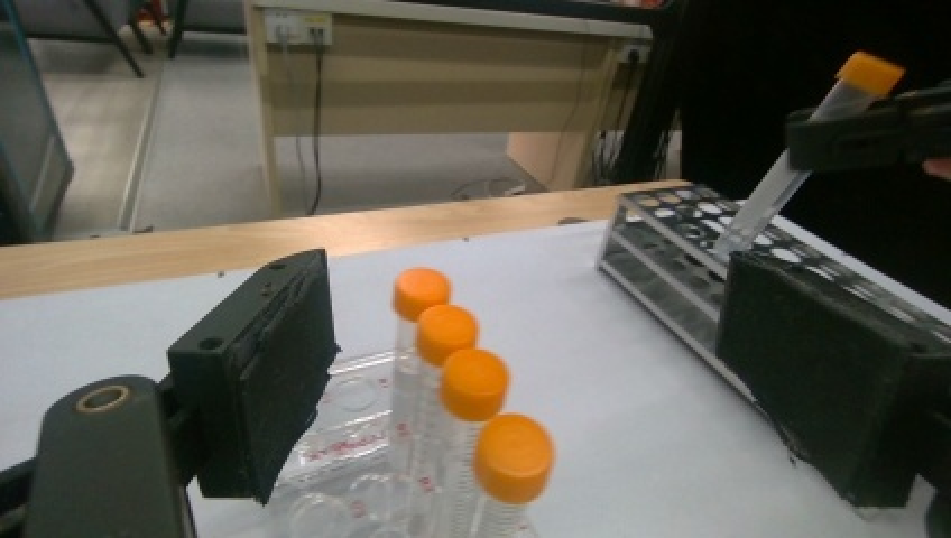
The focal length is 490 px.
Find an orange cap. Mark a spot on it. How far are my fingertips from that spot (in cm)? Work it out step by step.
Where the fingertips would meet: at (518, 277), depth ≈ 11.2 cm
Orange cap: at (512, 462), depth ≈ 12.3 cm
Forward = object depth − fingertip depth = 12.3 − 11.2 = 1.1 cm
Right of the fingertips ≈ 0.0 cm
Down from the fingertips ≈ 4.7 cm
Straight-line distance = √(forward² + right² + down²) = √(1.1² + 0.0² + 4.7²) = 4.8 cm
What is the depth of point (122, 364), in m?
0.275
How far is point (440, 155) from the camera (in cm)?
237.7
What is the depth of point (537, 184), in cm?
222.3
